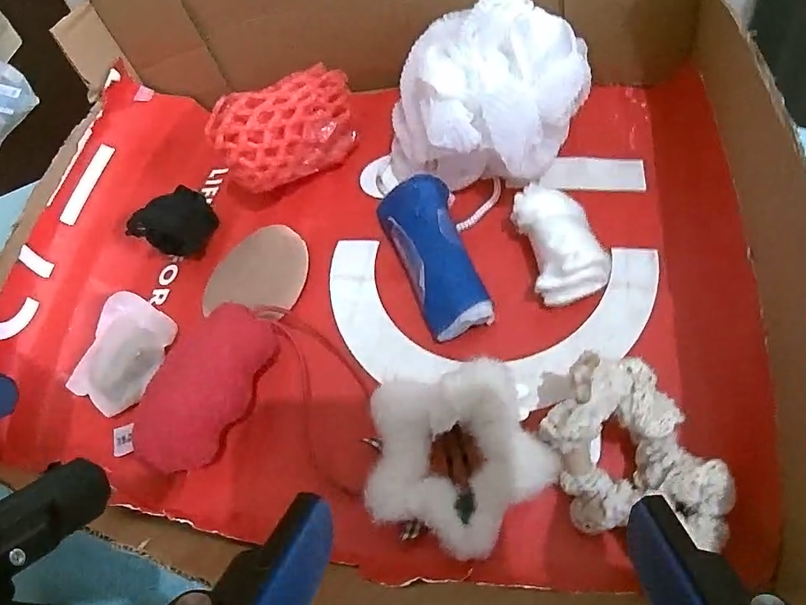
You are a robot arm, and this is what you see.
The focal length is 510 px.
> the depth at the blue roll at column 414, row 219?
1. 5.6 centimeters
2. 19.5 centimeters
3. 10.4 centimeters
2
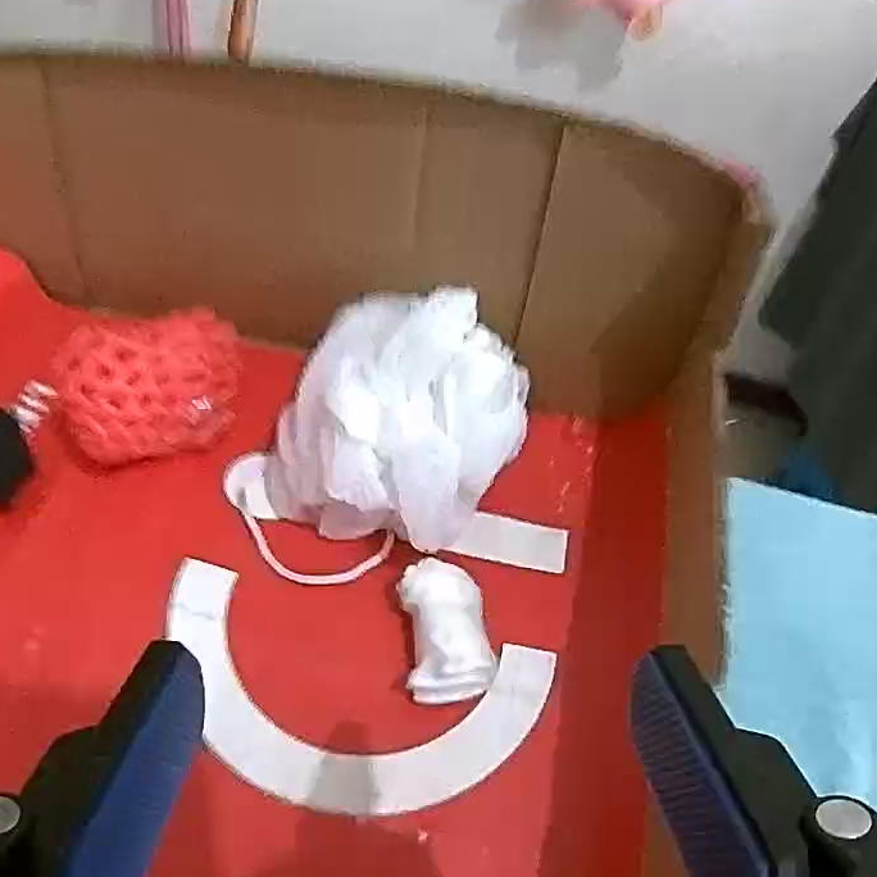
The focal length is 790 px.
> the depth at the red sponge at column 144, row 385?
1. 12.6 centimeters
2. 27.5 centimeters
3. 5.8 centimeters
2
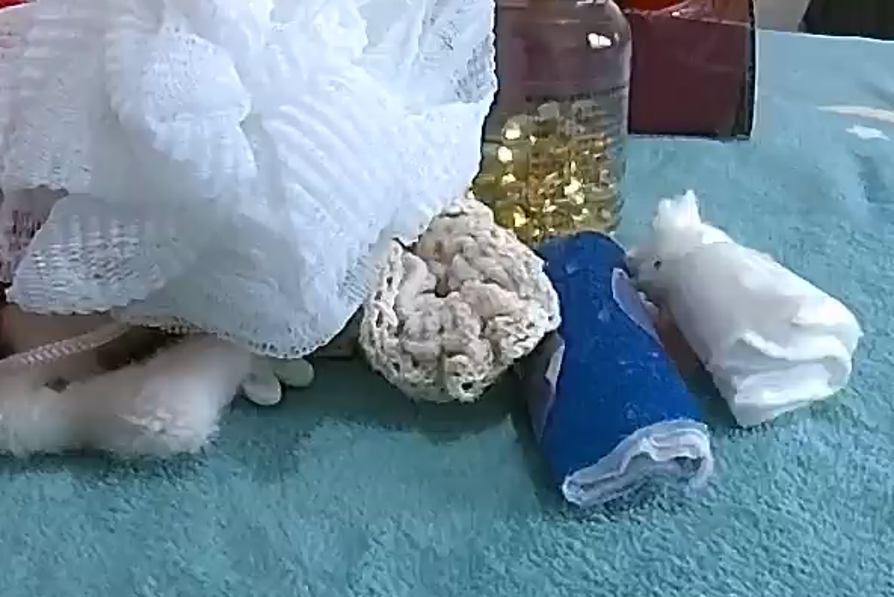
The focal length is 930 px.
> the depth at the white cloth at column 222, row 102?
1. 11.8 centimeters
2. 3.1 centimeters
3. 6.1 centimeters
1
